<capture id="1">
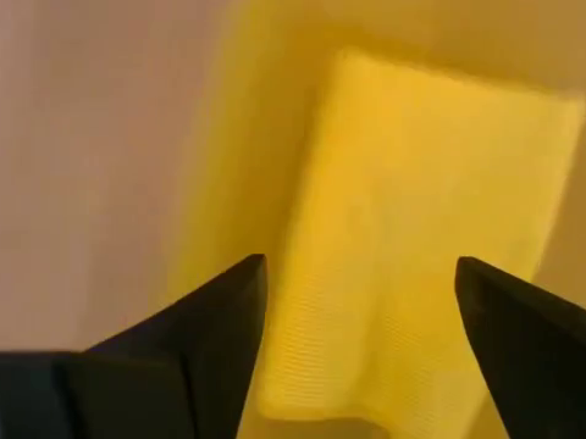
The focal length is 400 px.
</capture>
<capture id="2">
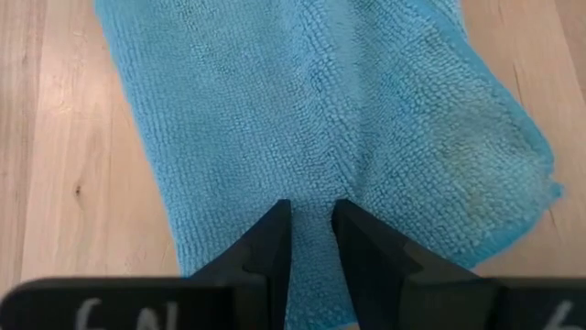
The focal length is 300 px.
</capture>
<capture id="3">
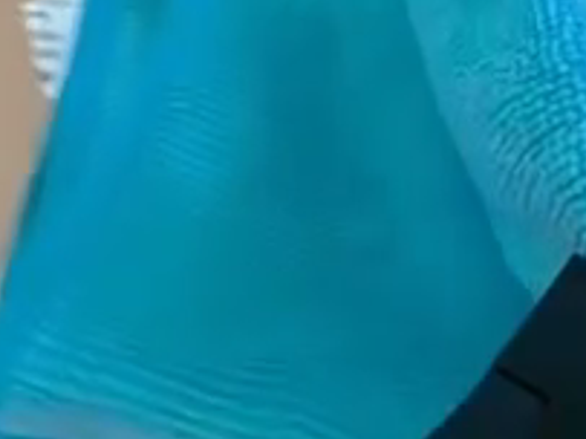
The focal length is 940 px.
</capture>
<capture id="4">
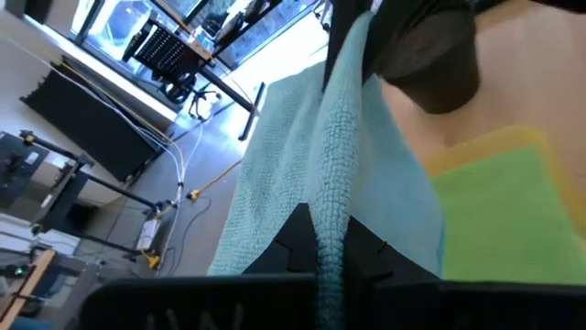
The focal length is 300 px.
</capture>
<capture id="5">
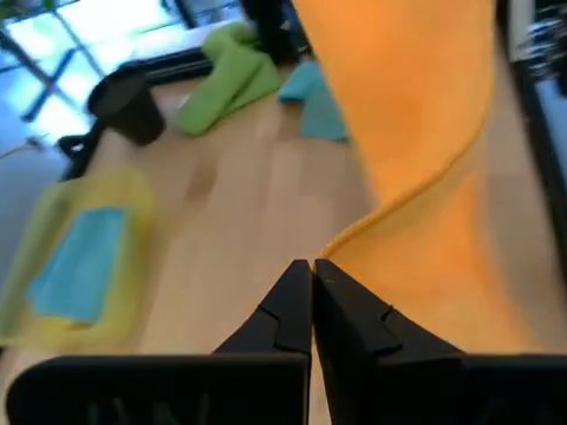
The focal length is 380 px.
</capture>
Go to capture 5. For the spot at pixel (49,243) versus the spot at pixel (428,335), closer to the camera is the spot at pixel (428,335).
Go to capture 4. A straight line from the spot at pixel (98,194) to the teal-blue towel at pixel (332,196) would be 213.8 inches long.
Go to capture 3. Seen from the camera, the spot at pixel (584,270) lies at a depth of 3.8 inches.
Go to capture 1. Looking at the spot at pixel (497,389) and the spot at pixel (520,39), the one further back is the spot at pixel (520,39).
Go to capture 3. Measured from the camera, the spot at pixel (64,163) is 7.3 inches away.
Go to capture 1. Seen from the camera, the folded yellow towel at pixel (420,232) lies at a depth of 7.3 inches.
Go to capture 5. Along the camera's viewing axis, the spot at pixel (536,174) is 17.8 inches out.
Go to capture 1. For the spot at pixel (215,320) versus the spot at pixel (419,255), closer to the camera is the spot at pixel (215,320).
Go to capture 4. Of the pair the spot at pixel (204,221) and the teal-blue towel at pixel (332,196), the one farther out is the spot at pixel (204,221).
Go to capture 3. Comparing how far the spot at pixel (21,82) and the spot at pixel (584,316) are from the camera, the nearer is the spot at pixel (584,316).
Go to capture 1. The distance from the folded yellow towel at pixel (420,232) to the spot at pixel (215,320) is 5.2 inches.
